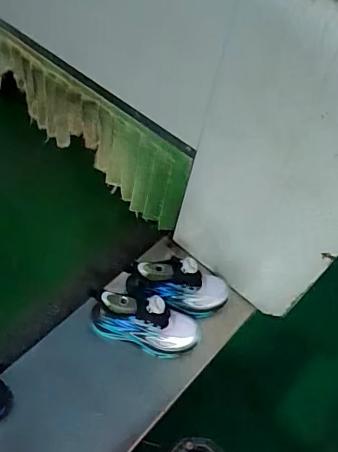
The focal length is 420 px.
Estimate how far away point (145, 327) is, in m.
0.69
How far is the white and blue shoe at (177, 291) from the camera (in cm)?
77.3
